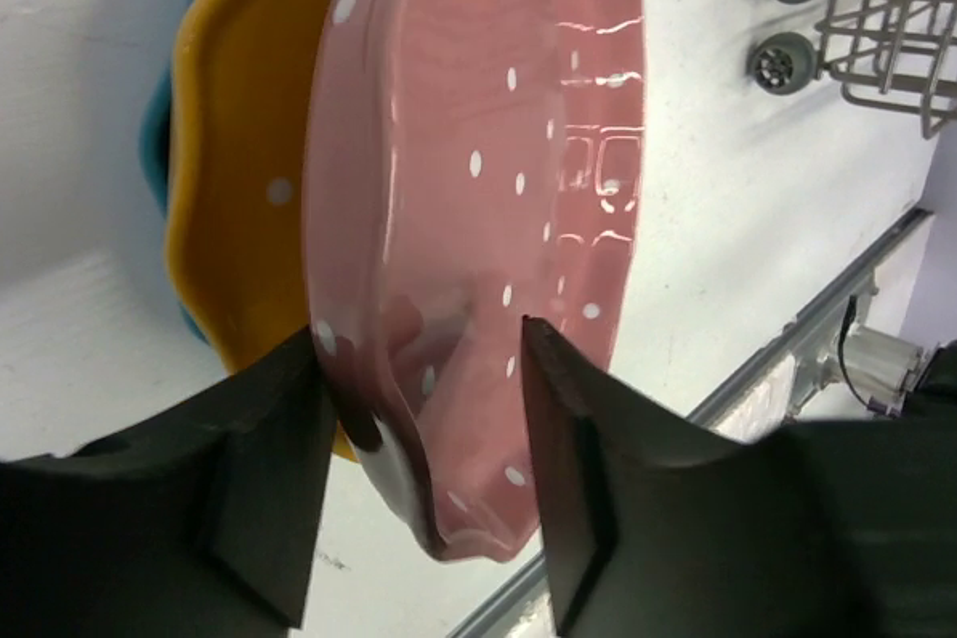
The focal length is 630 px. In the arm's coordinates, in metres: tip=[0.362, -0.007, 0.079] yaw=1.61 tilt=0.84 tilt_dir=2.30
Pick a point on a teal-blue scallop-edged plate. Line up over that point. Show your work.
Teal-blue scallop-edged plate: at (157, 157)
Spot straight below the gripper: (282, 242)
Gap right in the image ~ -0.034 m
Gap up in the image ~ 0.033 m
Image right, in the arm's axes = (cos(yaw), sin(yaw)) = (cos(1.61), sin(1.61)) = (-0.039, 0.999)
Image up, in the arm's axes = (-sin(yaw), cos(yaw)) = (-0.999, -0.039)
Move = gap right * image right + gap up * image up = -0.034 * (-0.039, 0.999) + 0.033 * (-0.999, -0.039) = (-0.032, -0.035) m
Target = tip + move = (0.362, -0.007) + (-0.032, -0.035) = (0.330, -0.042) m
Length of the move = sqrt((-0.032)**2 + (-0.035)**2) = 0.047 m
Lined up to begin with (within 0.02 m)? 0.047 >= 0.02, so no
